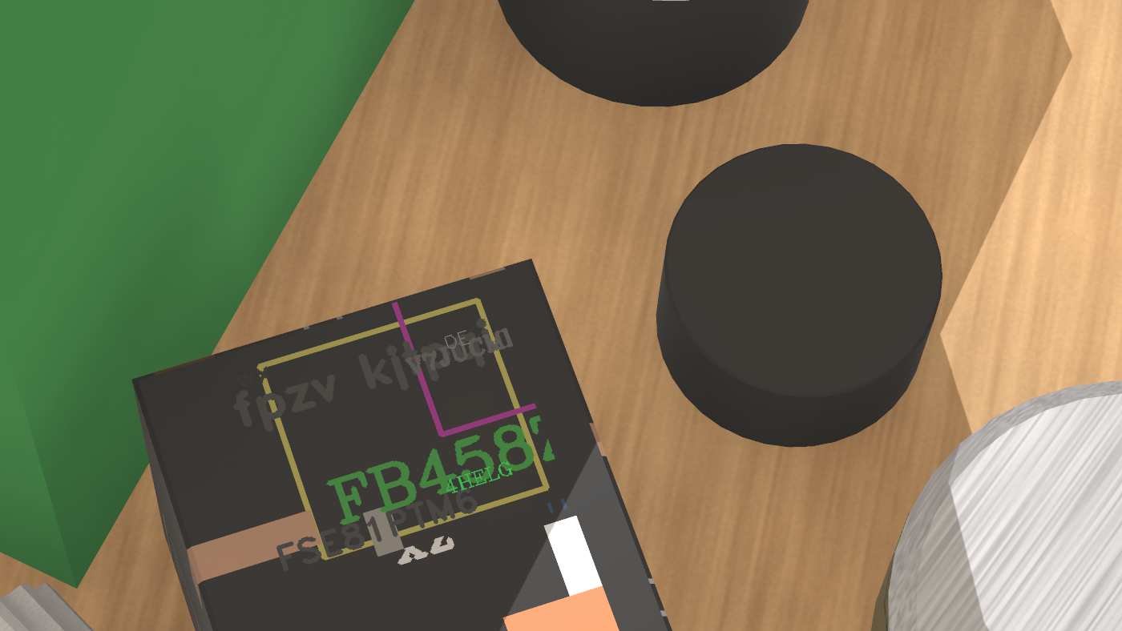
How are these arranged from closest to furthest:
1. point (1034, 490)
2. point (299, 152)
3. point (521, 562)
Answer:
point (521, 562) → point (1034, 490) → point (299, 152)

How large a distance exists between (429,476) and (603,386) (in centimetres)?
8.9

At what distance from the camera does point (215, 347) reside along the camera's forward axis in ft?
1.949

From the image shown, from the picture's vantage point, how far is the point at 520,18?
61.3 cm

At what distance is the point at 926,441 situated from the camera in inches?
23.31

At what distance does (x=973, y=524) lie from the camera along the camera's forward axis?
1.800ft

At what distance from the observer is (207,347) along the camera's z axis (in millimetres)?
589

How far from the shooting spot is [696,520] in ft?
1.918

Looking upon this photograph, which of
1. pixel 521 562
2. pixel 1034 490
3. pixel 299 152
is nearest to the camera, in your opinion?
pixel 521 562

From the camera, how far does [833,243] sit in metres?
0.580

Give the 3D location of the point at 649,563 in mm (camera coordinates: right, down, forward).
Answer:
(15, 43, 581)

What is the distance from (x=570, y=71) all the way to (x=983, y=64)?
77 mm

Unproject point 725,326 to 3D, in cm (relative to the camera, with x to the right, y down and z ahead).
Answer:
(2.8, 0.2, 57.3)

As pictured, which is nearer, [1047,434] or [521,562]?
[521,562]

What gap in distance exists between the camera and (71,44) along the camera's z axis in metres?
0.449

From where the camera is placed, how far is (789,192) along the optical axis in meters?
0.584

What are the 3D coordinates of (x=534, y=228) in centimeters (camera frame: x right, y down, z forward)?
(-0.5, -1.6, 60.6)

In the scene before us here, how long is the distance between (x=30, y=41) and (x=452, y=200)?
7.15 inches

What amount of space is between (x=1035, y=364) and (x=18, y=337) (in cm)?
19.9

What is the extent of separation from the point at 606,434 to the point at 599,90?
6.6cm

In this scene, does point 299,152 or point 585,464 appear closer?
point 585,464

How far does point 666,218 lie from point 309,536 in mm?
127
